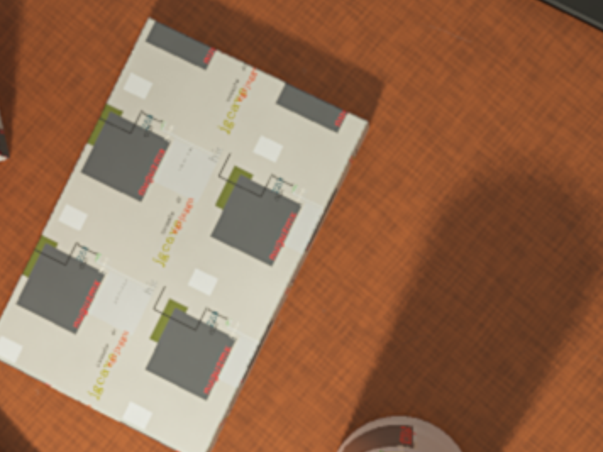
distance from camera to the spot at (305, 29) ... 48 centimeters
depth of the spot at (459, 77) ... 47 centimeters
estimated depth of the spot at (163, 371) ... 46 centimeters
the spot at (575, 227) camera distance ... 46 centimeters
the spot at (82, 319) z-depth ... 47 centimeters
estimated depth of the spot at (132, 275) ... 46 centimeters
the spot at (434, 395) camera distance ... 46 centimeters
